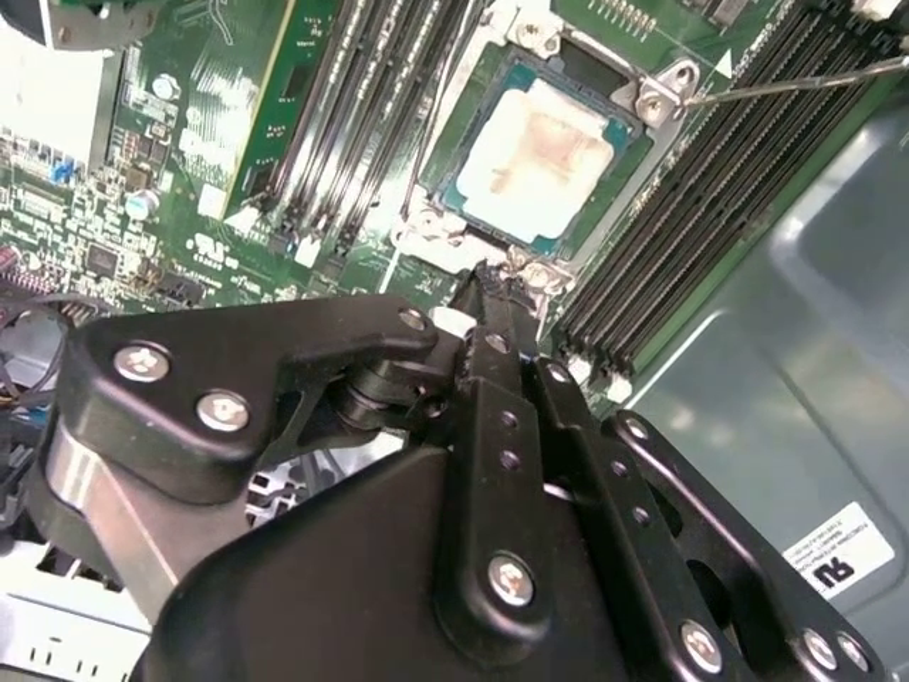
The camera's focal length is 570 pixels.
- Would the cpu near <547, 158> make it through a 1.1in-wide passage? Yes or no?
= no
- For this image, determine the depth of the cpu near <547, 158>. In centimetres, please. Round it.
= 19
